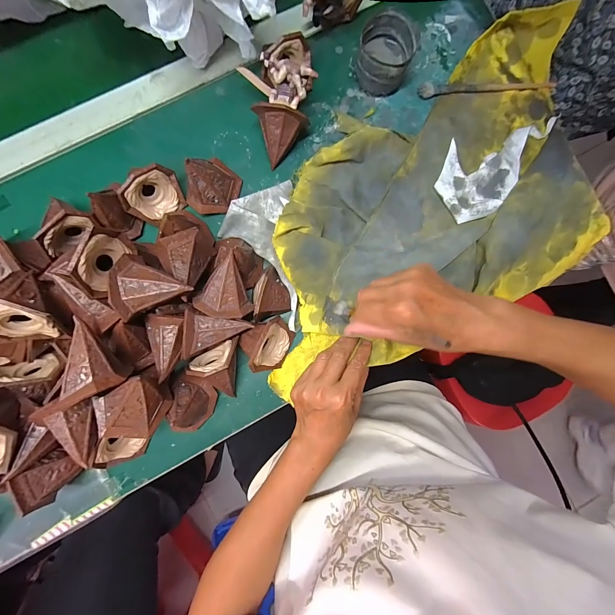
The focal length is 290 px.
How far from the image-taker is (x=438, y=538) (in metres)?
0.21

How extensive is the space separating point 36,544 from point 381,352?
455 mm

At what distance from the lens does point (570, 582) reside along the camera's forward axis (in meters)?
0.18

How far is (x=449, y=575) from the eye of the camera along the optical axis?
0.633ft

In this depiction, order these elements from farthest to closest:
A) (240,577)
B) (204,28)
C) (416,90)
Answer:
(416,90) → (204,28) → (240,577)

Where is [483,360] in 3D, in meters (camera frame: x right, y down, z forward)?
(0.364, 0.109, 0.591)

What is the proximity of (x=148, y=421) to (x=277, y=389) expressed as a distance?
136 mm

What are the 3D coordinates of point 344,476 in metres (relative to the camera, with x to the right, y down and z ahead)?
(0.045, 0.206, 0.348)

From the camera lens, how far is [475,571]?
18.5 cm

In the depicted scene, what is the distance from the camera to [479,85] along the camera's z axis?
37.6 centimetres

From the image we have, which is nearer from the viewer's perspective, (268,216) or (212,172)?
(212,172)

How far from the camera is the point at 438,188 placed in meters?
0.37

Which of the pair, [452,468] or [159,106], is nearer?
[452,468]

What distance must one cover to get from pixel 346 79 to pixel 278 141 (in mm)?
136

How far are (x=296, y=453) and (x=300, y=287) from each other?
189 mm

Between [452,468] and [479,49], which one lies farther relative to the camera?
[479,49]

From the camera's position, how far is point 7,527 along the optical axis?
33.2 centimetres

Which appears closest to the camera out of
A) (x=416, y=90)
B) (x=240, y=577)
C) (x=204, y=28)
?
(x=240, y=577)

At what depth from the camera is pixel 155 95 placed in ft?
1.18

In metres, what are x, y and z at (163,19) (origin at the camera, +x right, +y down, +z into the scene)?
(-0.136, -0.272, 0.271)

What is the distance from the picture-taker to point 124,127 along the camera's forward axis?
0.36 metres

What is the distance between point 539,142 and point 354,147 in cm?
25.9

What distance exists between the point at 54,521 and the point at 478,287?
0.57 metres
